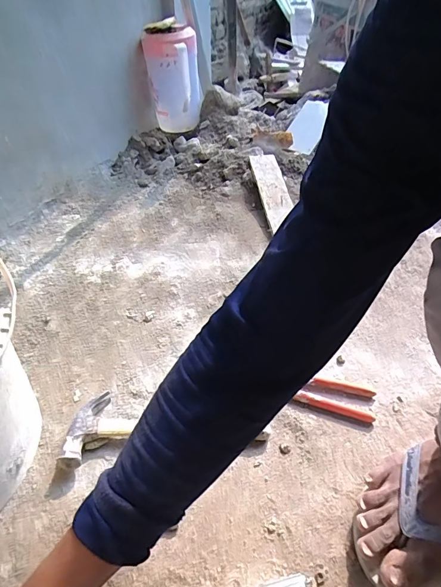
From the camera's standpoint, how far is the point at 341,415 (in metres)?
0.518

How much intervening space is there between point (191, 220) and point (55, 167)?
347 mm

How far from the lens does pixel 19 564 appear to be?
387 millimetres

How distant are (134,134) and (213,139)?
0.233 metres

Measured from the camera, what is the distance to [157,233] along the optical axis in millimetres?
851

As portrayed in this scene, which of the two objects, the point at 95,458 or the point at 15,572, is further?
the point at 95,458

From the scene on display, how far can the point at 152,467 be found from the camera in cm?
29.3

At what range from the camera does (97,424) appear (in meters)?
0.482

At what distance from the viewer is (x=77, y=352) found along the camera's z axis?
1.977ft

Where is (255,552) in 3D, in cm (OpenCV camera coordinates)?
(3.8, 27.9, 40.1)

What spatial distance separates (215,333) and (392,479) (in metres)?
0.289

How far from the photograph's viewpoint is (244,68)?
145.7 centimetres

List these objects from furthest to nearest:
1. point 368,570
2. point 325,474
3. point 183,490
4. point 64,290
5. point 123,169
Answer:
1. point 123,169
2. point 64,290
3. point 325,474
4. point 368,570
5. point 183,490

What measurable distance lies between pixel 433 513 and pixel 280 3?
2.375 metres

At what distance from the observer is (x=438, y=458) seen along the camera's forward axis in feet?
1.371

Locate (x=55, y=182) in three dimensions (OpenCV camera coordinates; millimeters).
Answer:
(-398, -268, 896)

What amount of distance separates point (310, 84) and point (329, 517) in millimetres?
1414

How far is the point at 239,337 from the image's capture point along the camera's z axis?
0.982 ft

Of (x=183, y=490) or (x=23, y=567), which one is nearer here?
(x=183, y=490)

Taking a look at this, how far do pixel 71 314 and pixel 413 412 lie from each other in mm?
574

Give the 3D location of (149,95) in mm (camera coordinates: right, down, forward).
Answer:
(-203, -564, 1059)

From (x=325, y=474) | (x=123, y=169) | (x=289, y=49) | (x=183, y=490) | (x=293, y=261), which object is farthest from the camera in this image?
(x=289, y=49)

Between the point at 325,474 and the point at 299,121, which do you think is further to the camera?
the point at 299,121
